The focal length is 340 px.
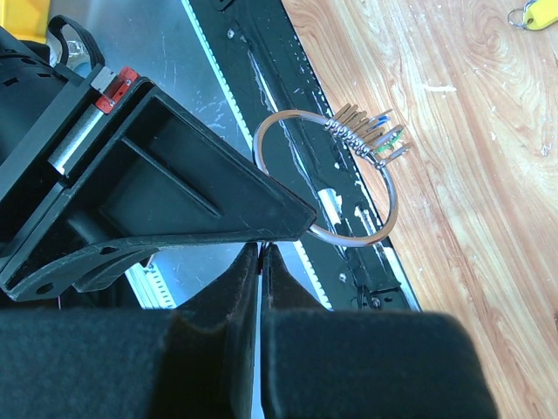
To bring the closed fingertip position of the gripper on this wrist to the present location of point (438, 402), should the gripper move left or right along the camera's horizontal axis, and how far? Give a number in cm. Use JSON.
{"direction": "right", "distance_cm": 2.0}

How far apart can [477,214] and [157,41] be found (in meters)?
0.500

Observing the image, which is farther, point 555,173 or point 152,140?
point 555,173

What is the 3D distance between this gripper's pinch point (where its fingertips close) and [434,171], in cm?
28.2

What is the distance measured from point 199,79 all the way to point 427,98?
1.033 feet

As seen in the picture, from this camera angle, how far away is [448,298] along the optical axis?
1.286 feet

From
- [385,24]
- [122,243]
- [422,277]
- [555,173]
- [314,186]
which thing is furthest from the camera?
[314,186]

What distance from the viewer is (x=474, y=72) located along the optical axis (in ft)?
1.045

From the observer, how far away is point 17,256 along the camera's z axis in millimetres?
129

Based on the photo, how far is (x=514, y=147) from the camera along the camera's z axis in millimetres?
318

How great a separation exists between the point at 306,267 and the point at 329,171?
145 millimetres

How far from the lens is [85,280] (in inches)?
6.06

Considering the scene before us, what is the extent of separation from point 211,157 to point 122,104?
3.8 cm

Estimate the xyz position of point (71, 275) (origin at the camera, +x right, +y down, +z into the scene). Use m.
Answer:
(-0.084, 0.028, 0.138)

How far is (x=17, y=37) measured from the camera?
63.4cm

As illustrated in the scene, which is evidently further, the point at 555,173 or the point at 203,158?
the point at 555,173

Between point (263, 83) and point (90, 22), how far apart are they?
14.90 inches

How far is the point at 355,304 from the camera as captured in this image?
1.478 feet

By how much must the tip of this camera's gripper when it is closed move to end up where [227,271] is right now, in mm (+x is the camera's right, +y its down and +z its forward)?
(-9, 1, -41)

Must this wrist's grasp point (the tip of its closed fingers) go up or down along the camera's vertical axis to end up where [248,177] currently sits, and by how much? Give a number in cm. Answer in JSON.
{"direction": "up", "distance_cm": 3.1}

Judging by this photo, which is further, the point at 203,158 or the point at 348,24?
the point at 348,24

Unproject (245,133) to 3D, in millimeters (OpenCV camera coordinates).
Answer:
(-43, -104, 476)

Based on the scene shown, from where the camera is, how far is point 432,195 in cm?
37.0

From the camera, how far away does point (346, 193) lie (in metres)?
0.423

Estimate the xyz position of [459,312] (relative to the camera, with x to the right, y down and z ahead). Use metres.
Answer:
(0.212, 0.121, 0.390)

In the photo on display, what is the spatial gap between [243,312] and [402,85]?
0.347 m

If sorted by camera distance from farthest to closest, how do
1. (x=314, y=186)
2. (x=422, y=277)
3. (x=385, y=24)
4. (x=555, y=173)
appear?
1. (x=314, y=186)
2. (x=422, y=277)
3. (x=385, y=24)
4. (x=555, y=173)
